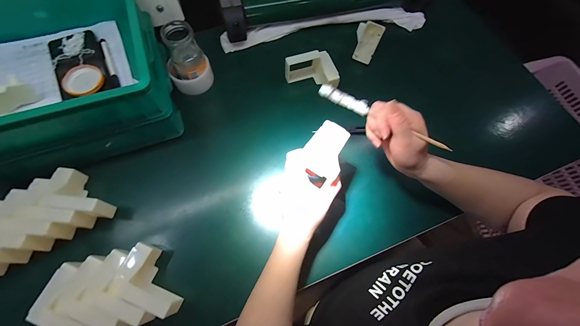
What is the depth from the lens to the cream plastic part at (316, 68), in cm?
53.0
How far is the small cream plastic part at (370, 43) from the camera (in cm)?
54.5
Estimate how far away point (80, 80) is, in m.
0.40
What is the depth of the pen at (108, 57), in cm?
44.7
